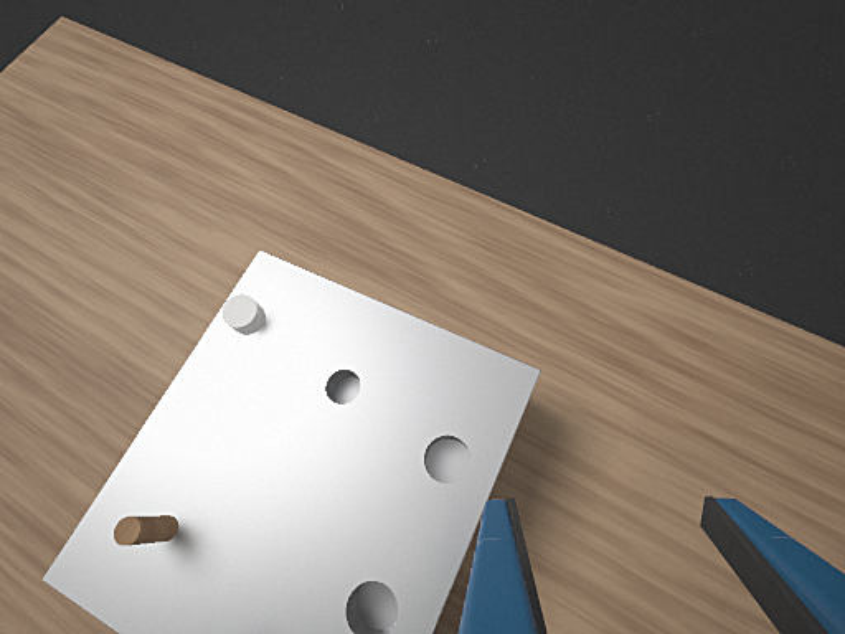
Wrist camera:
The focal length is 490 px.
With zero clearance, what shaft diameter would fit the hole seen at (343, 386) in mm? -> 17
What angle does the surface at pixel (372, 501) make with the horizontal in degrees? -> 0
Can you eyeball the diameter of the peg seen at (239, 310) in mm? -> 17
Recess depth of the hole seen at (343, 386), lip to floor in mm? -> 14
